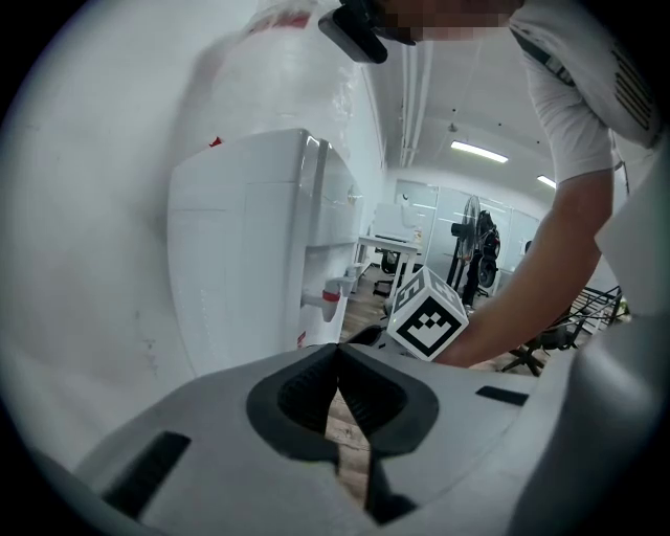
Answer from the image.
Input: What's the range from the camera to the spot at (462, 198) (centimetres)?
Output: about 294.2 cm
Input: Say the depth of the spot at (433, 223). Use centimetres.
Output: about 326.8 cm
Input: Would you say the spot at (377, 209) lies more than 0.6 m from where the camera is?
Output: yes
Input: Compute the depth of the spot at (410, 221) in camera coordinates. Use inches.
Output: about 40.2 in
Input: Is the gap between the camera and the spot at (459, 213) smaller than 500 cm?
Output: yes
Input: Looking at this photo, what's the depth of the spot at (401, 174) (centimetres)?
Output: about 329.8 cm
